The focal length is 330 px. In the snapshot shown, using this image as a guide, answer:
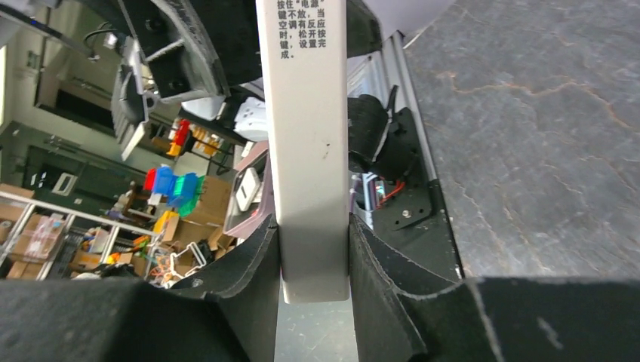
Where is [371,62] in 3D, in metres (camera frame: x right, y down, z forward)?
(0.110, -0.247, 0.672)

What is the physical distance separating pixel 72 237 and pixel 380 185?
132.87 inches

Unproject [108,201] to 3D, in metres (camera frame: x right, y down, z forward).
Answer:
(-3.072, 0.296, 4.732)

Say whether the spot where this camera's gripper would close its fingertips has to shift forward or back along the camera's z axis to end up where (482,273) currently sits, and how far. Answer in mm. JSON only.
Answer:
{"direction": "forward", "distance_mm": 191}

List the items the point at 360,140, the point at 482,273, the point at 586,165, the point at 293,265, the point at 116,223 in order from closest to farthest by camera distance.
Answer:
the point at 293,265 < the point at 586,165 < the point at 482,273 < the point at 360,140 < the point at 116,223

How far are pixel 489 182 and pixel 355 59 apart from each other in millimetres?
435

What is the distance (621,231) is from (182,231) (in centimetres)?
316.1

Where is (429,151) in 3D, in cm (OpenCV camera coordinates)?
(15.7, -4.2, 46.0)

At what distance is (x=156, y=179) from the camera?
2.754 meters

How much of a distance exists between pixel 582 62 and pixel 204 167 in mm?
4258

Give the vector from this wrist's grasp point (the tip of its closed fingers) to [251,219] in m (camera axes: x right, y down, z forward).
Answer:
(-0.146, 0.066, 0.570)

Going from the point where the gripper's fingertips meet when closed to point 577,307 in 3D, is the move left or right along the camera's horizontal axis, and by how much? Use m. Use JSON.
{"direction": "right", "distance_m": 0.027}

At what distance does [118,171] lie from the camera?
485.7cm

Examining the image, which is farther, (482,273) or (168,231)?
(168,231)

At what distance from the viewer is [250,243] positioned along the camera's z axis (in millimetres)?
104

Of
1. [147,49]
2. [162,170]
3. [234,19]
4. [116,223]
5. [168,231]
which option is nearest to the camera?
[147,49]

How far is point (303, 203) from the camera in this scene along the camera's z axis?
0.128 metres

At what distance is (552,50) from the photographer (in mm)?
369

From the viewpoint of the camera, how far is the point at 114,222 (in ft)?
10.537

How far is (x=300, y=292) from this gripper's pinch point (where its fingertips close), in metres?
0.032

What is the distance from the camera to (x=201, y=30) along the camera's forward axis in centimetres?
13.1

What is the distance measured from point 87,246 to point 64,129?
2.575 metres

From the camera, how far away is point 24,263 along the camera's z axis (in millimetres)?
2553

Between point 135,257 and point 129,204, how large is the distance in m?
1.716

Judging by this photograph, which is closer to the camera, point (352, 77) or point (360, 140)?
point (360, 140)

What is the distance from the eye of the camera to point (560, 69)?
353 millimetres

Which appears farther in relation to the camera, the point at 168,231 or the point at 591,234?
the point at 168,231
